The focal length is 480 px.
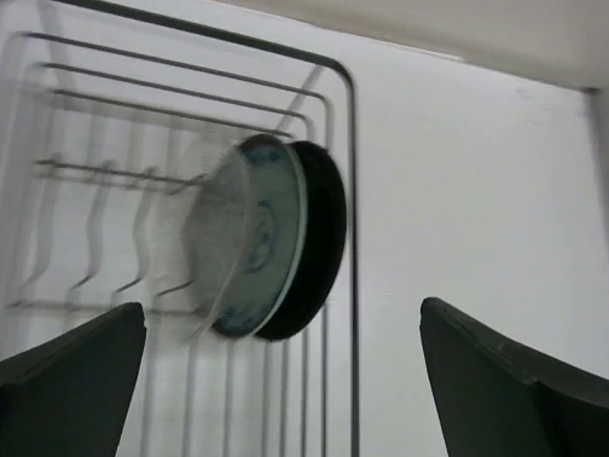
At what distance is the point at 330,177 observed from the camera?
0.32 m

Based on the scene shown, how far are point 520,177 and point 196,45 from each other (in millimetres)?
391

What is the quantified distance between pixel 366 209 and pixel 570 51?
1.121 ft

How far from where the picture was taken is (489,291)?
1.674ft

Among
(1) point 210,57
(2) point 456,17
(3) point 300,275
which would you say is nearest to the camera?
(3) point 300,275

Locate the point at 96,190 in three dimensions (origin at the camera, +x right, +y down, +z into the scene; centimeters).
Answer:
(-17.3, -3.2, 39.5)

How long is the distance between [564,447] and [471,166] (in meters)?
0.51

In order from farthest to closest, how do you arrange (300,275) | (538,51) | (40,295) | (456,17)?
(538,51) > (456,17) > (40,295) > (300,275)

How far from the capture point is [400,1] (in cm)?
50.2

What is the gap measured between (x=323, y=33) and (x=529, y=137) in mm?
283

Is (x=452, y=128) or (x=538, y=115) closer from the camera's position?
(x=452, y=128)

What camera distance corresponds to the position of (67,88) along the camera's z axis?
40.8 centimetres

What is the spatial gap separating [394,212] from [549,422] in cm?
42.7

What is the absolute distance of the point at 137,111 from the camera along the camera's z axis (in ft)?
1.39

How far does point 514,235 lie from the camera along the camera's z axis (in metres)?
0.54

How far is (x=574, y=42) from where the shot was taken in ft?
1.87

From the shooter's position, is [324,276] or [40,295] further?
[40,295]

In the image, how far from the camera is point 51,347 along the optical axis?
10.3 cm

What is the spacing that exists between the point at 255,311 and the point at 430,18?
38.9cm

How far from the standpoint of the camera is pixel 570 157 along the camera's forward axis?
60.8 centimetres

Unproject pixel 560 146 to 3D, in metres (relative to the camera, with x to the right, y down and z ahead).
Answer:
(0.322, -0.102, 0.606)

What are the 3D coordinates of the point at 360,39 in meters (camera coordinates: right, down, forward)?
(0.062, -0.208, 0.534)

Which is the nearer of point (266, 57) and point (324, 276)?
point (324, 276)
